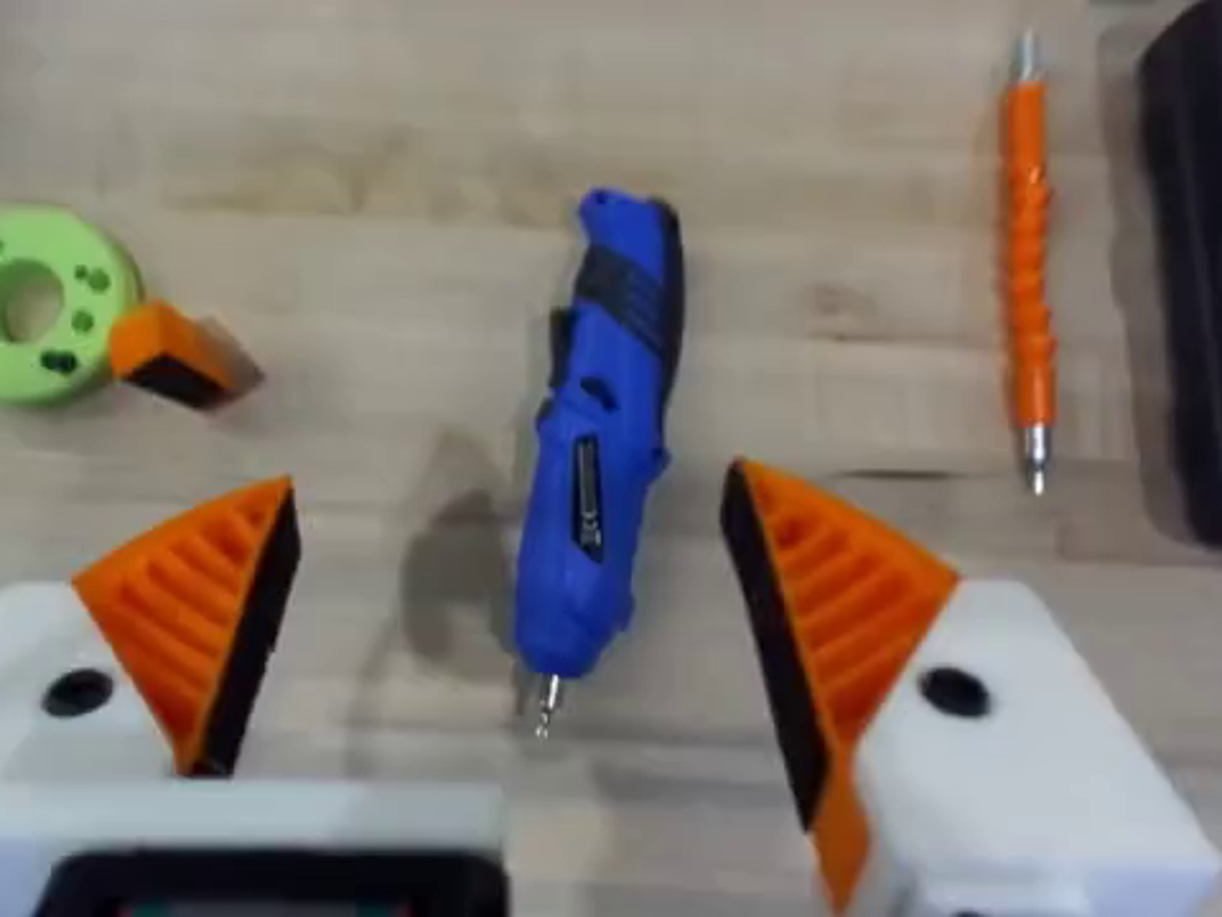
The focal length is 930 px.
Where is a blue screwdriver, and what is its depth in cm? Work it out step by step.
Position in the image: (617, 329)
Edges: (570, 679), (634, 197)
Apparent span = sqrt((634 - 570)^2 + (679 - 197)^2) = 486 px
Physical span: about 20.0 cm
Distance from the camera = focal length * physical span / apparent span = 930 * 20.0 / 486 = 38.3 cm
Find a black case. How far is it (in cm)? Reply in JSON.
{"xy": [1218, 64], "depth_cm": 38.1}
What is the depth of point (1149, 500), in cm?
41.0
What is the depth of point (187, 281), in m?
0.42
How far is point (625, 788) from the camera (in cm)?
40.0
